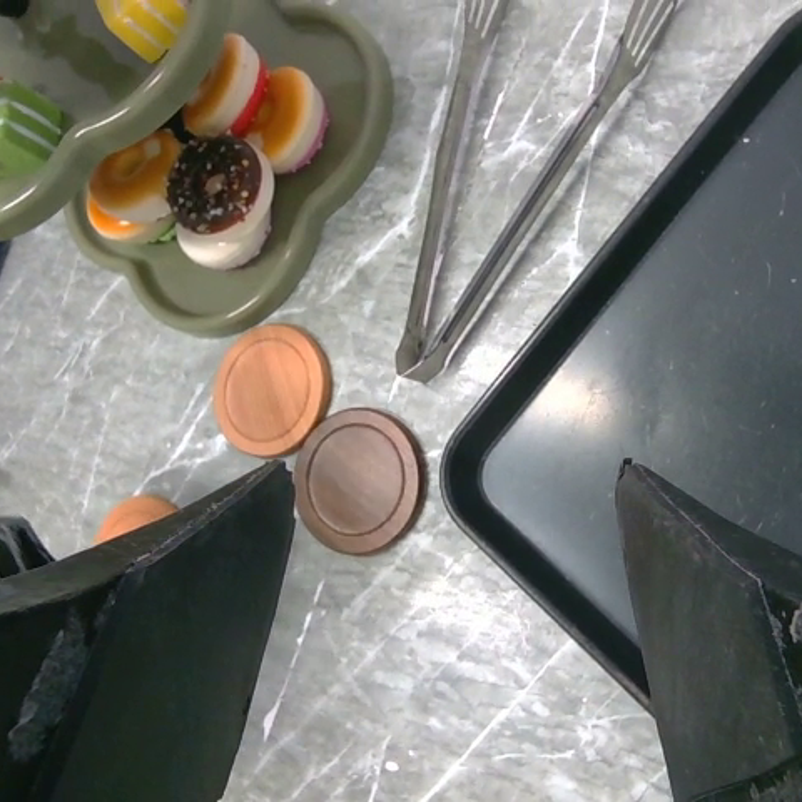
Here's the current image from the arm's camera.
how far left-right is the black tray at (777, 338) relative to the hand
Answer:
15.9 cm to the right.
If the gripper moves 7.9 cm in the direction it points, is it still short of the black tray at (777, 338), or not? Yes or no?
Answer:
Yes.
